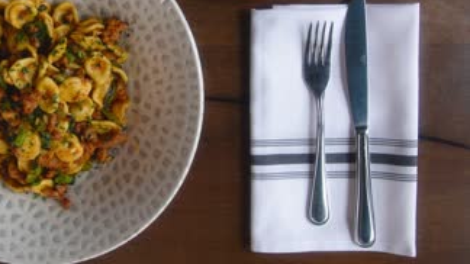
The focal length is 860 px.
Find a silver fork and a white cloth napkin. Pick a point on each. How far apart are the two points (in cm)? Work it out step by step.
Silver fork: pixel (318, 87), depth ≈ 82.0 cm
White cloth napkin: pixel (298, 132), depth ≈ 82.4 cm
Difference across the image ≈ 4.7 cm
Depth difference = 82.4 - 82.0 = 0.4 cm
Total distance = sqrt(difference across the image^2 + depth difference^2) = sqrt(4.7^2 + 0.4^2) = 4.7 cm
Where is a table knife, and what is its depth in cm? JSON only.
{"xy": [360, 118], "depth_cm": 81.7}
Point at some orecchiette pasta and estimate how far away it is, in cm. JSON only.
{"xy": [39, 95], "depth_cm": 76.9}
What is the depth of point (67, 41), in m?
0.791
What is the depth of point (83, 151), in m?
0.791
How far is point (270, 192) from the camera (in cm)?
82.1
